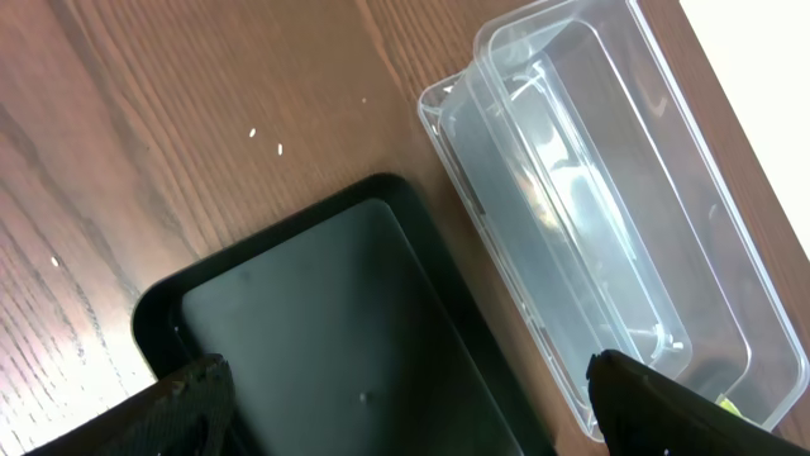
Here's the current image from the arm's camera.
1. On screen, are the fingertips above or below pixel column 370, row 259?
Below.
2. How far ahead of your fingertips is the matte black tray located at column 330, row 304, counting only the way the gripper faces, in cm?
Approximately 16.8 cm.
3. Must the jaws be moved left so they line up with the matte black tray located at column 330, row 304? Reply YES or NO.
YES.
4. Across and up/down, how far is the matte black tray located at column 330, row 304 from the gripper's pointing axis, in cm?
Left by 5.4 cm, then down by 10.5 cm.
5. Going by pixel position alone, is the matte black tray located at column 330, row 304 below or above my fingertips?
Above.
